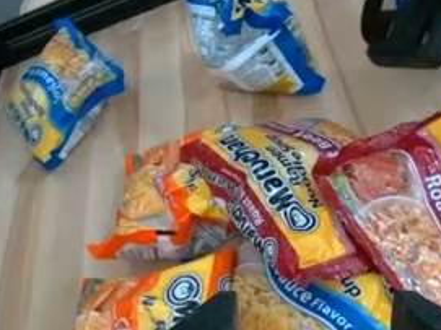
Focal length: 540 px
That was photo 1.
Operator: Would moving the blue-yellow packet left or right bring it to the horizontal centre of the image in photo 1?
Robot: right
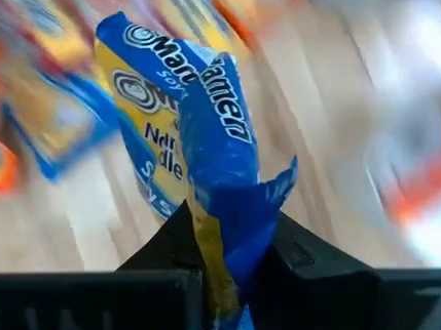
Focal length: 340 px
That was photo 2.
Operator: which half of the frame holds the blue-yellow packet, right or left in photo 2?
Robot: left
